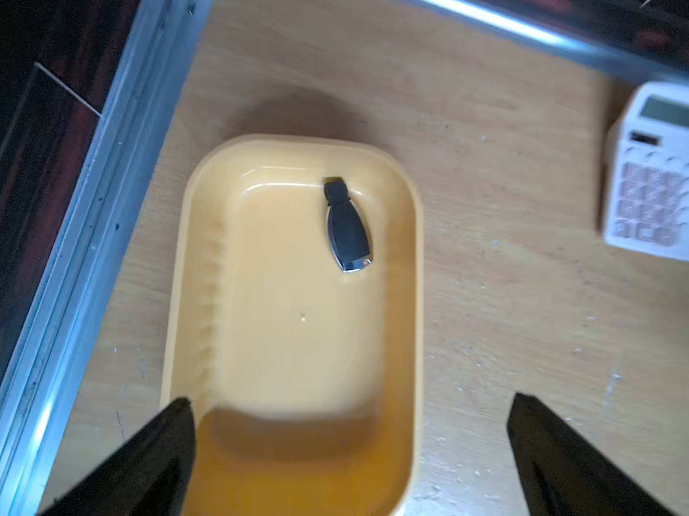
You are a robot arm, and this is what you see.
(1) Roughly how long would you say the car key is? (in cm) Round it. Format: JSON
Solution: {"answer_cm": 8}
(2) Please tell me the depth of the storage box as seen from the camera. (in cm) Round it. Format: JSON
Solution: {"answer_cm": 27}
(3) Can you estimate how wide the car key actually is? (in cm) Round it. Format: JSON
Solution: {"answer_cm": 3}
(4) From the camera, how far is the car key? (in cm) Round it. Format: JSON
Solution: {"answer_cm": 28}
